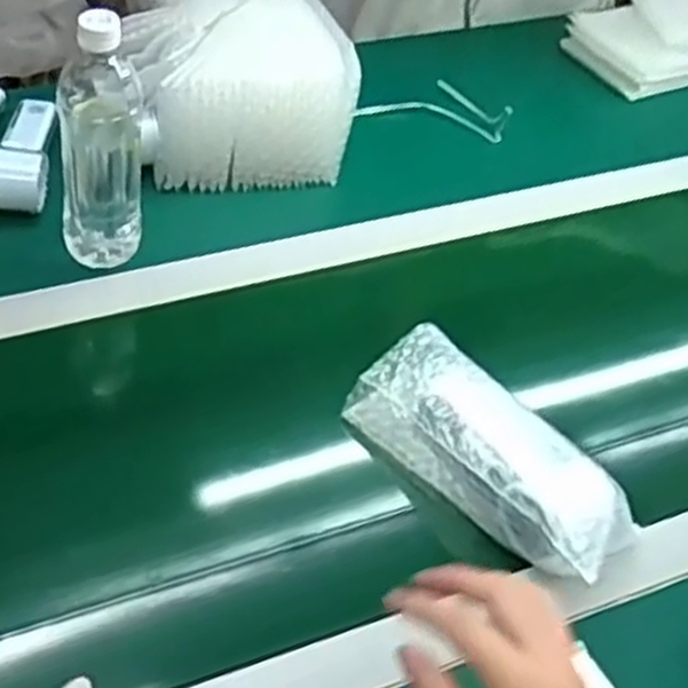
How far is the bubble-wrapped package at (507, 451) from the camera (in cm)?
65.6
